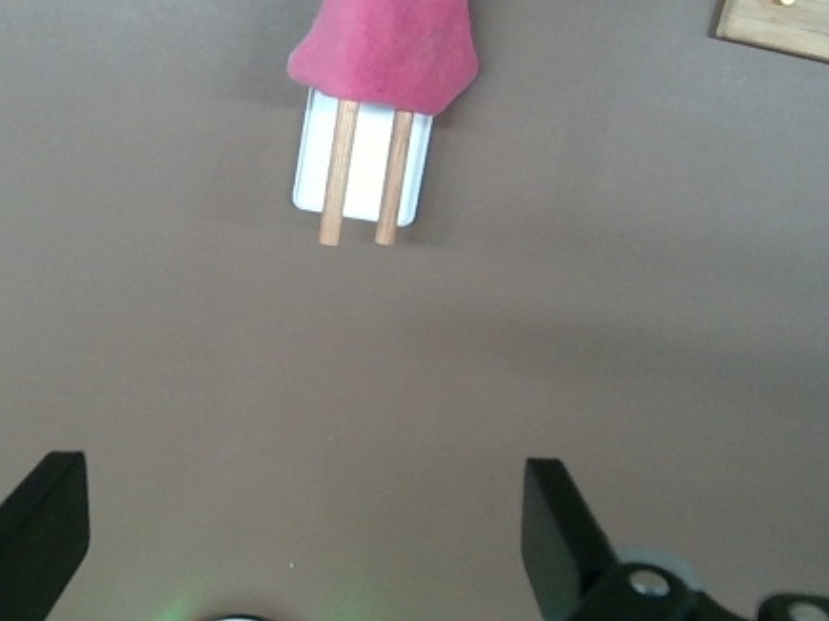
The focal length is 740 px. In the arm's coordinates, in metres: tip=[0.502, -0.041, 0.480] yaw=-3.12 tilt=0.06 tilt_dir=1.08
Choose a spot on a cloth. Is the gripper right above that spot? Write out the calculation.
Cloth: at (389, 40)
Spot straight below the gripper: (358, 215)
Gap right in the picture ≈ 0.027 m
Gap up in the picture ≈ 0.133 m
Picture right, in the arm's axes = (cos(yaw), sin(yaw)) = (cos(-3.12), sin(-3.12)) = (-1.000, -0.022)
Picture up, in the arm's axes = (-sin(yaw), cos(yaw)) = (0.022, -1.000)
Move = gap right × picture right + gap up × picture up = 0.027 × (-1.000, -0.022) + 0.133 × (0.022, -1.000) = (-0.024, -0.134) m
Target = tip + move = (0.502, -0.041) + (-0.024, -0.134) = (0.478, -0.175) m
Distance to move = √((-0.024)² + (-0.134)²) = 0.136 m
Lined up (within 0.02 m)? 0.136 ≥ 0.02, so no
